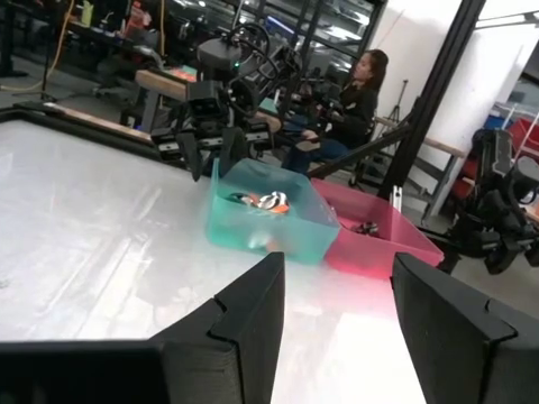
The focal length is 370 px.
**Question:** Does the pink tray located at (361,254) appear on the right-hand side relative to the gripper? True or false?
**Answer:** true

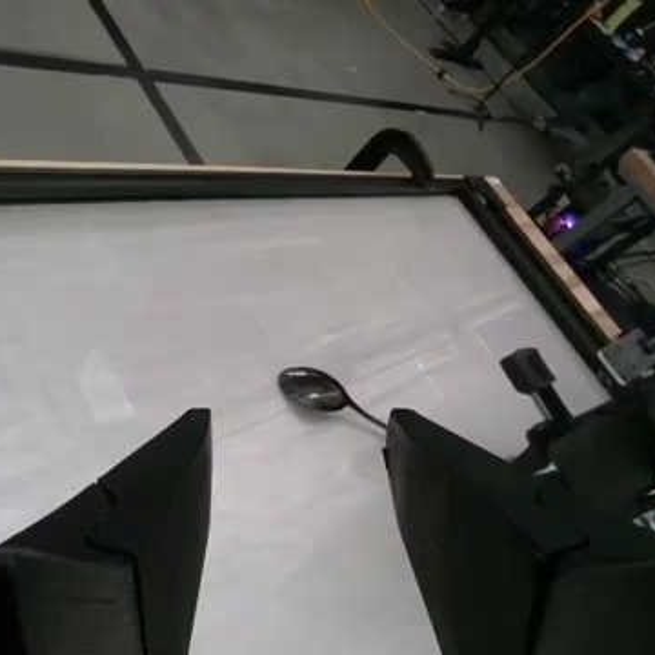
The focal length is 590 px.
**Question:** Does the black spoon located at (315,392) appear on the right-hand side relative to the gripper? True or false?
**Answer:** true

